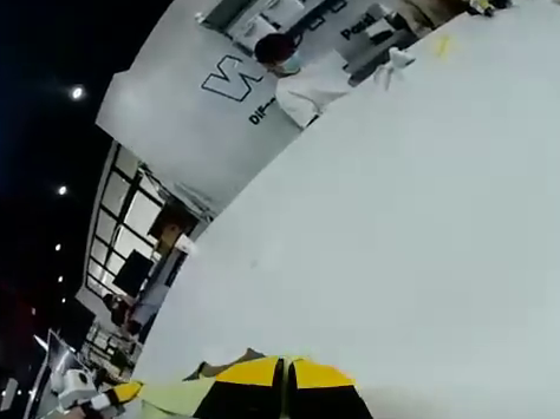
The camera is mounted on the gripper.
Operator: Estimate the distance between the camera and point (265, 235). Answer in a sentence.
Robot: The camera is separated from point (265, 235) by 1.6 ft.
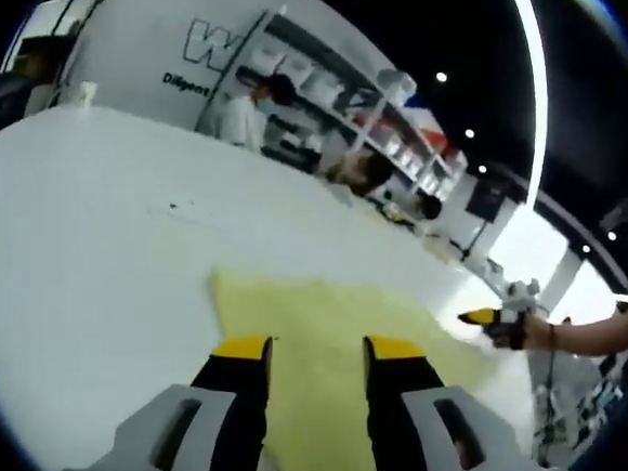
Operator: Estimate the distance between the camera and point (178, 229). Answer in a sentence.
Robot: The camera is separated from point (178, 229) by 0.8 ft.
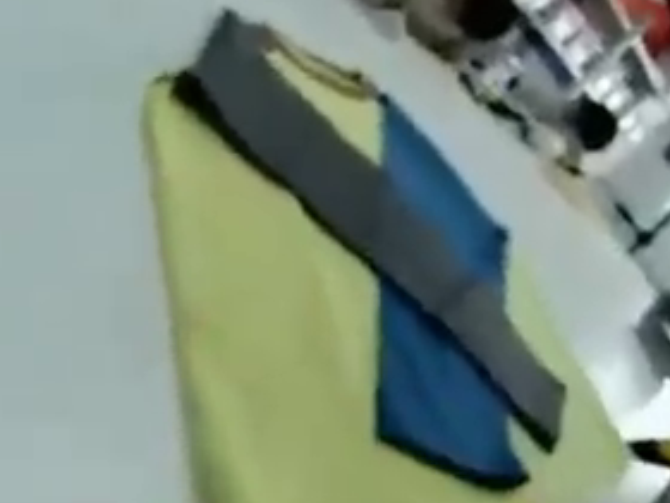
Operator: Estimate the distance between the camera and point (230, 118). Answer in a sentence.
Robot: The camera is separated from point (230, 118) by 0.9 ft.
